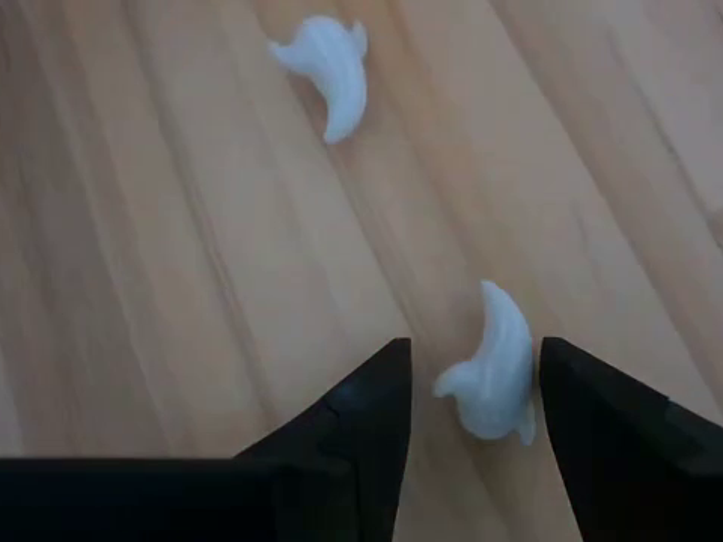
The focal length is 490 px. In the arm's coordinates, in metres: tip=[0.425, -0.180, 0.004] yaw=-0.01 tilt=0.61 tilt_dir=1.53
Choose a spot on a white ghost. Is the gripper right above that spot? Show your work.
White ghost: at (494, 369)
Where the gripper would land: (476, 355)
Gap right in the picture ≈ 0.003 m
Gap up in the picture ≈ -0.004 m
Picture right, in the arm's axes = (cos(yaw), sin(yaw)) = (cos(-0.01), sin(-0.01)) = (1.000, -0.010)
Picture up, in the arm's axes = (-sin(yaw), cos(yaw)) = (0.010, 1.000)
Move = gap right × picture right + gap up × picture up = 0.003 × (1.000, -0.010) + (-0.004) × (0.010, 1.000) = (0.003, -0.004) m
Goal = tip + move = (0.425, -0.180) + (0.003, -0.004) = (0.428, -0.184) m
Distance to move = √(0.003² + (-0.004)²) = 0.005 m
Lined up (within 0.02 m)? 0.005 < 0.02, so yes
